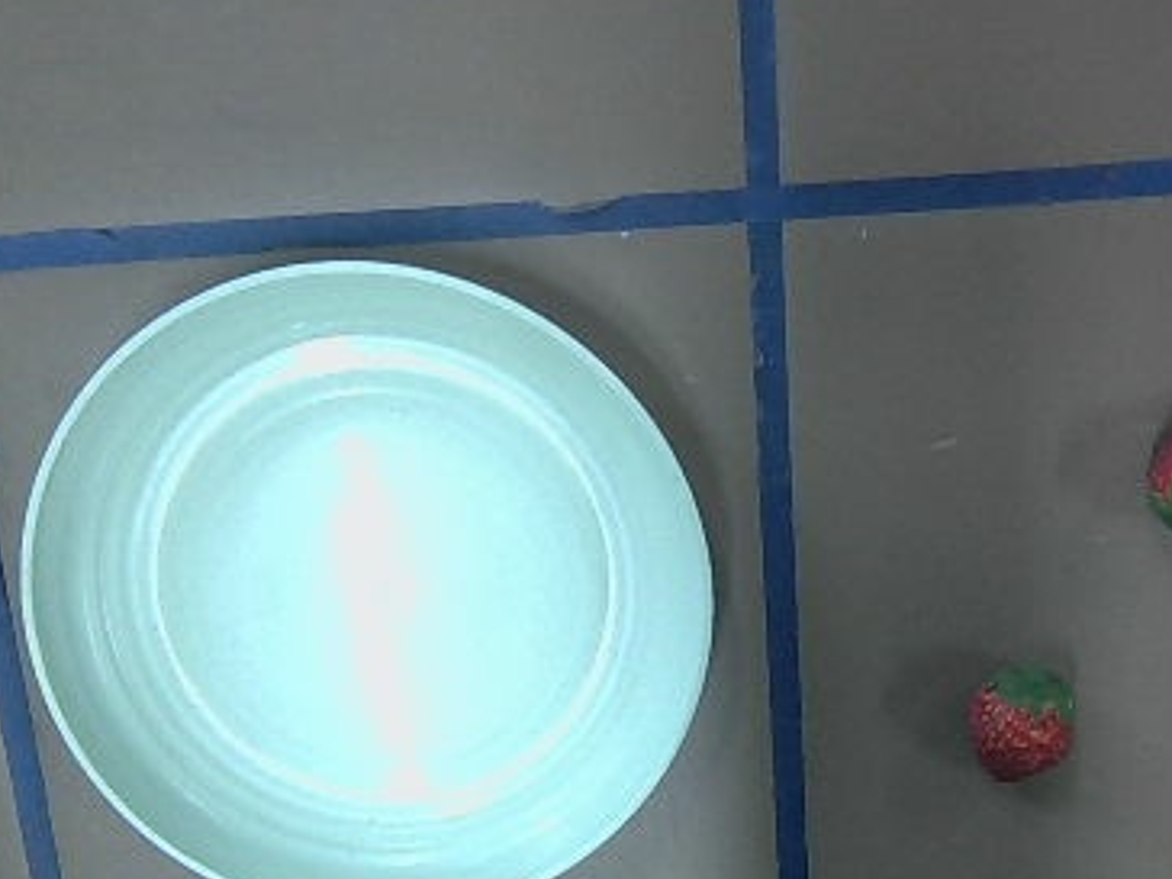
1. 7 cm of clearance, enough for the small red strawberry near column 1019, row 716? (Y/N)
Y
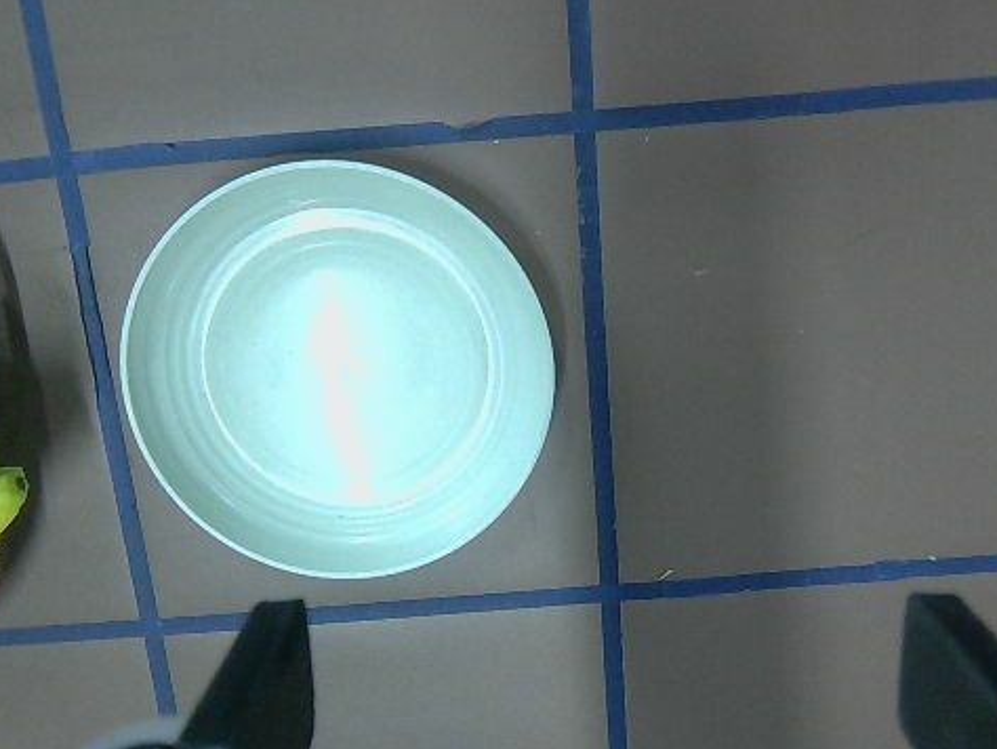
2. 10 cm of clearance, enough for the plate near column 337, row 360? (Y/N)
N
